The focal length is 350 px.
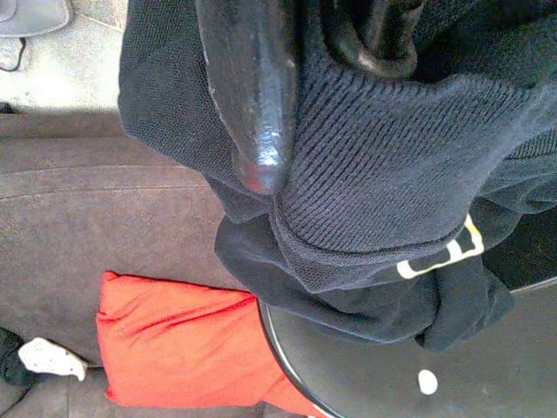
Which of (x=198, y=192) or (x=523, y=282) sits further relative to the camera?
(x=198, y=192)

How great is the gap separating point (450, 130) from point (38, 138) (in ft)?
2.344

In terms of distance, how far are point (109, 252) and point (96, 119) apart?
0.310 meters

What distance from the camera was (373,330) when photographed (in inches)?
9.23

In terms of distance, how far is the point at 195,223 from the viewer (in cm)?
54.5

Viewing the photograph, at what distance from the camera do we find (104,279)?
1.791ft

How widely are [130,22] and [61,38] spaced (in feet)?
2.734

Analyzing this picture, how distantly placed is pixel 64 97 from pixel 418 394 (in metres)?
0.871

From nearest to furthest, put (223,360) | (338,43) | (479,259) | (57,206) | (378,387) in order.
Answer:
1. (338,43)
2. (479,259)
3. (378,387)
4. (57,206)
5. (223,360)

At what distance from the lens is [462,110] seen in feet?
0.206

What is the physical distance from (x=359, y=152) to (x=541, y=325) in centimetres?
38.5

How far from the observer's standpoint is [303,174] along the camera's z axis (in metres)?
0.068

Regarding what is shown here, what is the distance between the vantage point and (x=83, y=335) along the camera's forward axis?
0.671m

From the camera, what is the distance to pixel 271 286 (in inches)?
8.26

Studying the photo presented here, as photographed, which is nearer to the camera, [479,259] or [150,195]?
[479,259]

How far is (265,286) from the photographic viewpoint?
0.209m

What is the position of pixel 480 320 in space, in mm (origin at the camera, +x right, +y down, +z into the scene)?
(154, 79, 259)

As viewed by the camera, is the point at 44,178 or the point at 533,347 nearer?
the point at 533,347

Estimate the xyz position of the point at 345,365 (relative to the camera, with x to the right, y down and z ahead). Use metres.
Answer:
(0.059, 0.133, 0.305)

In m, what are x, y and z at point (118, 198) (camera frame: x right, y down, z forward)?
(-0.241, -0.025, 0.514)

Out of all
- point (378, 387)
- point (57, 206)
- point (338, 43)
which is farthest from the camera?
point (57, 206)

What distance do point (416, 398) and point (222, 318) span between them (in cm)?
35.6

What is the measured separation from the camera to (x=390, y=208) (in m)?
0.077
